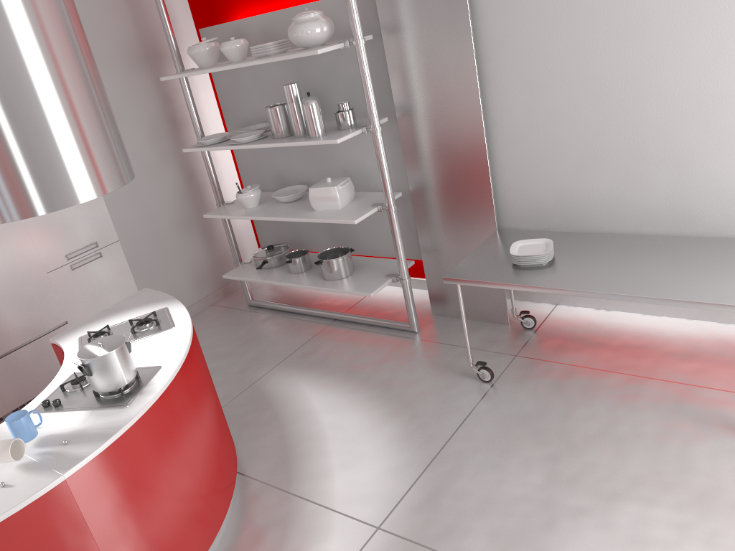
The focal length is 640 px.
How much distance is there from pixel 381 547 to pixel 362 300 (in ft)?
8.26

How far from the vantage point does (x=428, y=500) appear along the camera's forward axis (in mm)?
2927

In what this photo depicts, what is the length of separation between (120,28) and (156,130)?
773 millimetres

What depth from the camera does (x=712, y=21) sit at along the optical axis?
2.92 meters

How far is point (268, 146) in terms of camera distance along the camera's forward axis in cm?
411

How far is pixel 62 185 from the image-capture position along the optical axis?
91.9 inches

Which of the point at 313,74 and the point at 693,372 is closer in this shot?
the point at 693,372

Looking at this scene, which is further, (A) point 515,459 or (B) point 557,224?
(B) point 557,224

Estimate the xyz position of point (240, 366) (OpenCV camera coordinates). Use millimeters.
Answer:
(-893, 641, 4461)

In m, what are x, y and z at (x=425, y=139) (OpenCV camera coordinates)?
(0.36, -0.85, 4.00)

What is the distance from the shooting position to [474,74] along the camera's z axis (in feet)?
11.9

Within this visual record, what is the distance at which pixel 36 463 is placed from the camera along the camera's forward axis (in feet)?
7.39

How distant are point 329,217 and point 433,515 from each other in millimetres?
1996

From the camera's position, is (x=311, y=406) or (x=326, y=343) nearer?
(x=311, y=406)

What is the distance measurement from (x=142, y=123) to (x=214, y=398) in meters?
2.72

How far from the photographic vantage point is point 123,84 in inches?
189

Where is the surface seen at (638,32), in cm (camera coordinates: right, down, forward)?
(132, -119, 311)

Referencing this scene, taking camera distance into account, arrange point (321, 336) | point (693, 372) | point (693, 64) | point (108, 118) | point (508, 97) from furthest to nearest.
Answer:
point (321, 336), point (508, 97), point (693, 372), point (693, 64), point (108, 118)

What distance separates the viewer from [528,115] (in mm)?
3615

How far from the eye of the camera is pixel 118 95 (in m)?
4.77

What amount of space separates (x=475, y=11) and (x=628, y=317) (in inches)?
82.2

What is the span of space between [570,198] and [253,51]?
2174 mm

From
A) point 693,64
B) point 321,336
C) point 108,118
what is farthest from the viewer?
point 321,336
